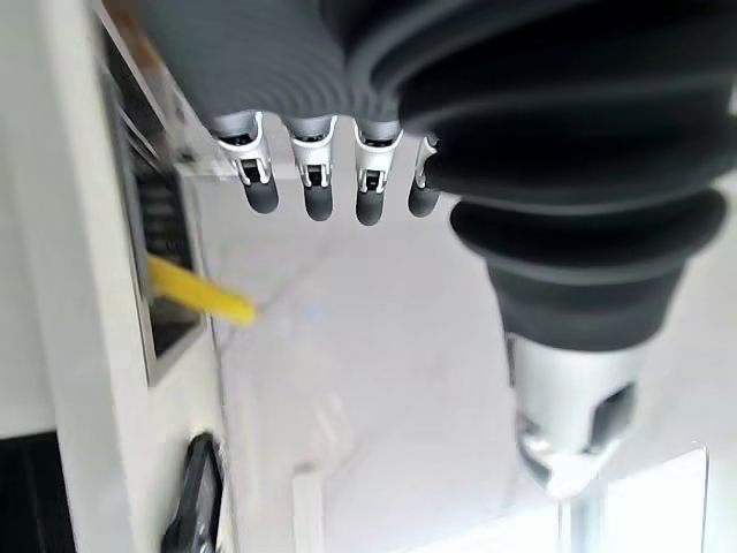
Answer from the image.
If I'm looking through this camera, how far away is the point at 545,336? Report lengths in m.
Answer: Approx. 0.081m
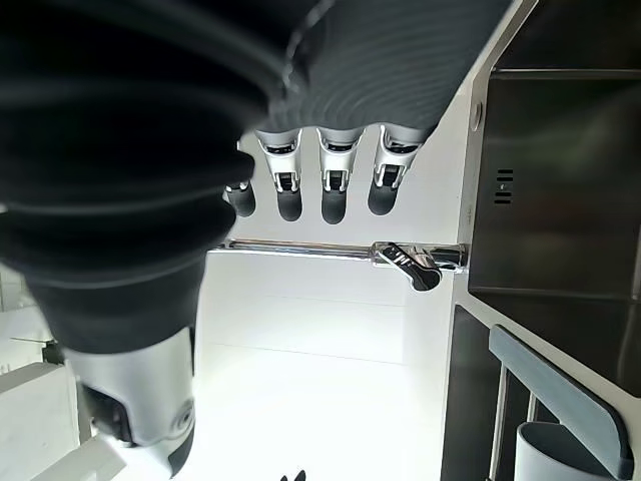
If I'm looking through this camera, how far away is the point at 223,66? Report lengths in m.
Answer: Approx. 0.050m
